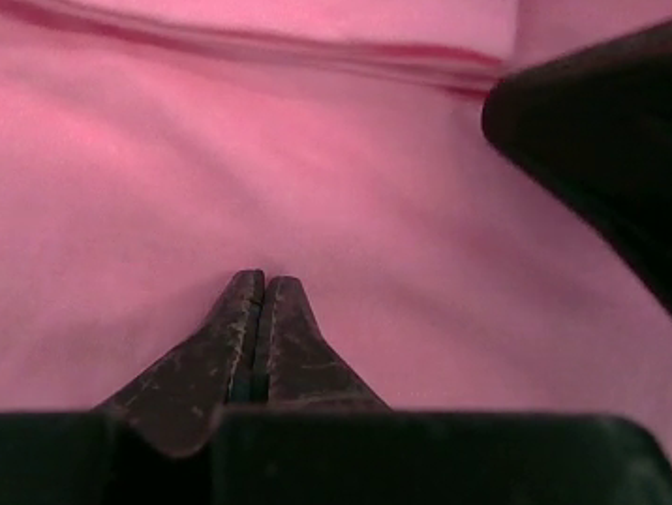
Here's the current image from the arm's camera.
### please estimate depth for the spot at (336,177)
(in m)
0.153 meters or so.

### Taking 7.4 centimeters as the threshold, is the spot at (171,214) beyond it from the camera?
Yes.

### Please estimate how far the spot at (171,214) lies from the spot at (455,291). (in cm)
The distance is about 6.3 centimeters.

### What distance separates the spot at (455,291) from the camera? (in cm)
16.2 centimeters or so.

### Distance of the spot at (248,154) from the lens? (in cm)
It's about 14.6 centimeters away.

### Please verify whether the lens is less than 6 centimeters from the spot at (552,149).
No.

